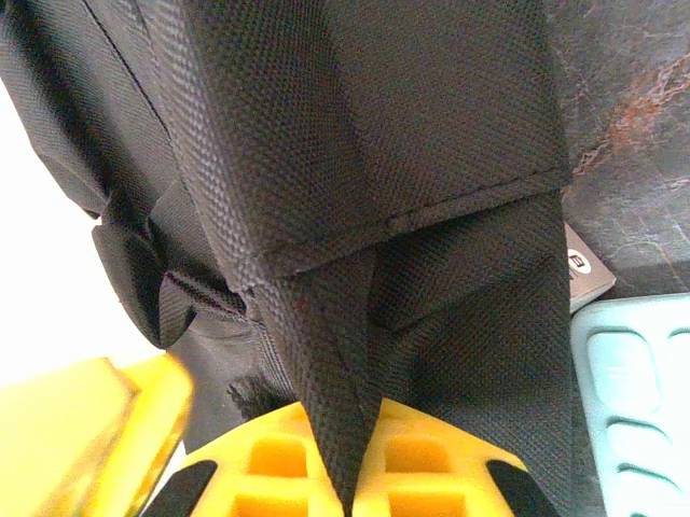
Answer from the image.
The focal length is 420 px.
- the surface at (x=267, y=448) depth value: 7.1 cm
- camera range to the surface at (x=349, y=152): 6.8 cm
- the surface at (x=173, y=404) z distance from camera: 13.1 cm
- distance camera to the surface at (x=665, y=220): 11.6 cm
